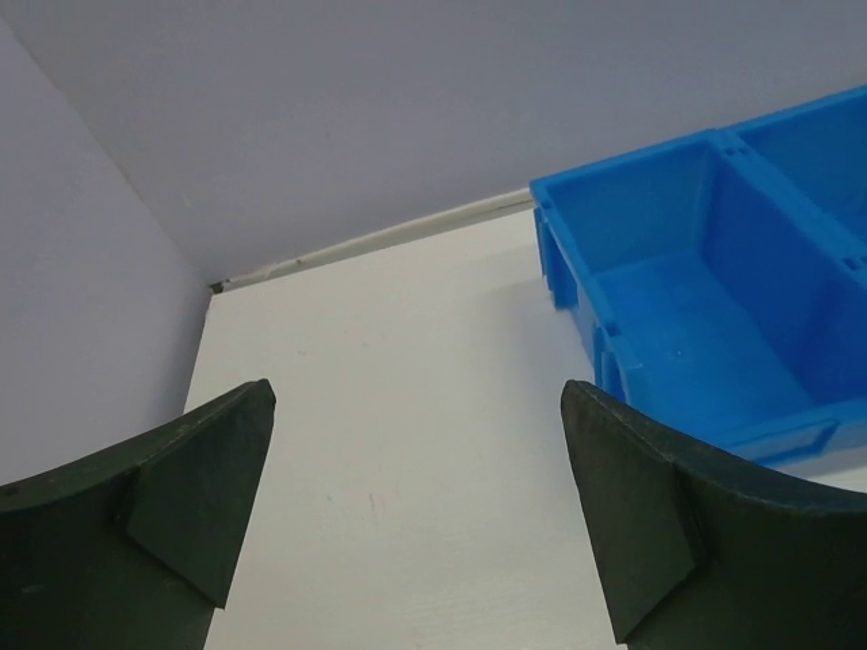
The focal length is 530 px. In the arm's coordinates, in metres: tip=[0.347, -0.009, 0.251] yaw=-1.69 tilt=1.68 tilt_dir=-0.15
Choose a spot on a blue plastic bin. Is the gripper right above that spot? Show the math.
Blue plastic bin: pixel (711, 287)
Where the gripper would land: (525, 638)
Error right in the picture ≈ 0.191 m
Error up in the picture ≈ 0.250 m
Picture right, in the arm's axes = (cos(yaw), sin(yaw)) = (cos(-1.69), sin(-1.69)) = (-0.119, -0.993)
Picture up, in the arm's axes = (-sin(yaw), cos(yaw)) = (0.993, -0.119)
Move = error right × picture right + error up × picture up = 0.191 × (-0.119, -0.993) + 0.250 × (0.993, -0.119) = (0.226, -0.219) m
New position = tip + move = (0.347, -0.009) + (0.226, -0.219) = (0.573, -0.228) m
Length of the move = √(0.226² + (-0.219)²) = 0.315 m
Lined up (within 0.02 m)? 0.315 ≥ 0.02, so no
